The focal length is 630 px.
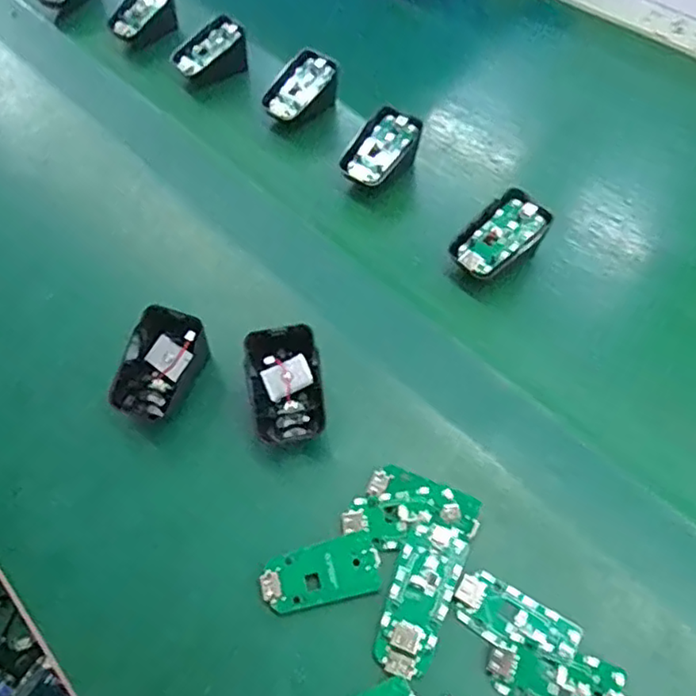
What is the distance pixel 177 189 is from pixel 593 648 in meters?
0.435

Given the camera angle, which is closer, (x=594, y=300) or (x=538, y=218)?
(x=538, y=218)

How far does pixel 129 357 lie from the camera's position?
40.0 cm

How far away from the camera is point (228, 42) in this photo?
0.596 m

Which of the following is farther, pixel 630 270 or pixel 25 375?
pixel 630 270

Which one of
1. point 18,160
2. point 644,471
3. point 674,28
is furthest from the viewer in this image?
point 644,471

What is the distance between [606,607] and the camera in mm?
327

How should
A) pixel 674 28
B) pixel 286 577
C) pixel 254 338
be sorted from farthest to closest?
pixel 674 28
pixel 254 338
pixel 286 577

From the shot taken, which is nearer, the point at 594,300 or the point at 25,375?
the point at 25,375

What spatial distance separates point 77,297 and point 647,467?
0.874 meters

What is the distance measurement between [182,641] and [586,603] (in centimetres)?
21.5

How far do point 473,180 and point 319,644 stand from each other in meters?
0.376

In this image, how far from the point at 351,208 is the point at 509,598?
321mm

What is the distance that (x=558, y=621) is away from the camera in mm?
324

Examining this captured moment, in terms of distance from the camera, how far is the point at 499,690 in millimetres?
309

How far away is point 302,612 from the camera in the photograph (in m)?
0.333

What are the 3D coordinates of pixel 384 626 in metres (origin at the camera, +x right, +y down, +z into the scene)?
(0.018, 0.143, 0.322)

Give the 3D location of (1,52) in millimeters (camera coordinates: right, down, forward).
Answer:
(-358, -305, 650)

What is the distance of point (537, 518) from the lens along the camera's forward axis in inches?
13.91

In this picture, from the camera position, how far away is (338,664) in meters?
0.317

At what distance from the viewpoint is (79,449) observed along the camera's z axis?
40.3cm

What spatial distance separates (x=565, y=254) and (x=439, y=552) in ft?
2.469

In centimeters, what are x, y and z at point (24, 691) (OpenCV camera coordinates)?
(-32.5, 34.6, 63.3)
